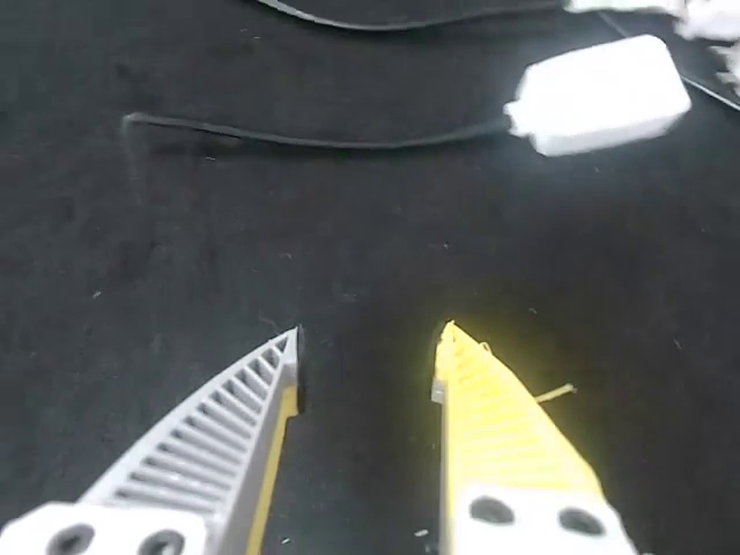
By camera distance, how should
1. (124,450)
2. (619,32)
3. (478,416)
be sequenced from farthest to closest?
1. (619,32)
2. (124,450)
3. (478,416)

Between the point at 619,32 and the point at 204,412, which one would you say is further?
the point at 619,32

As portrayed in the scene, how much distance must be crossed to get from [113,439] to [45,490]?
2.2 cm

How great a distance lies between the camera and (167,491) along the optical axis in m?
0.078

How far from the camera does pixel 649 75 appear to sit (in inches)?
6.84

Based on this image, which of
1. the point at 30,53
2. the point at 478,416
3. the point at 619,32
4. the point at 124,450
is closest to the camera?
the point at 478,416

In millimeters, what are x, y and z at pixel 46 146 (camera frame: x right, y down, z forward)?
(-101, -40, 172)

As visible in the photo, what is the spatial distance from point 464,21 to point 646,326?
0.416ft

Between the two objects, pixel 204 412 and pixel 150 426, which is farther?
pixel 150 426

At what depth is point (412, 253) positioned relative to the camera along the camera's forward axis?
0.174m

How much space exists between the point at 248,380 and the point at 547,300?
110mm

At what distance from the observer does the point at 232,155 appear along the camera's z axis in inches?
6.95

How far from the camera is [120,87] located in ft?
0.587

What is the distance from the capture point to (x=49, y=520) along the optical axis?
6.8 centimetres

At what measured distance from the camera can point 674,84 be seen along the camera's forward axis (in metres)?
0.173

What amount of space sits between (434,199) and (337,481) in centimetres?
9.5

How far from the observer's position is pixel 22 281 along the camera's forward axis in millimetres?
161

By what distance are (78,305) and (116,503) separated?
103 mm

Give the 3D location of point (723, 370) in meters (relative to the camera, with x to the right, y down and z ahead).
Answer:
(0.121, 0.034, 0.174)

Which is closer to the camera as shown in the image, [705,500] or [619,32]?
[705,500]

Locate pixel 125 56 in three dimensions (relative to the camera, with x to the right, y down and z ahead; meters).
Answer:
(-0.080, -0.073, 0.182)

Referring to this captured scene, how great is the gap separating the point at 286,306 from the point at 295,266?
1.3 centimetres

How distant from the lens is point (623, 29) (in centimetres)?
20.0
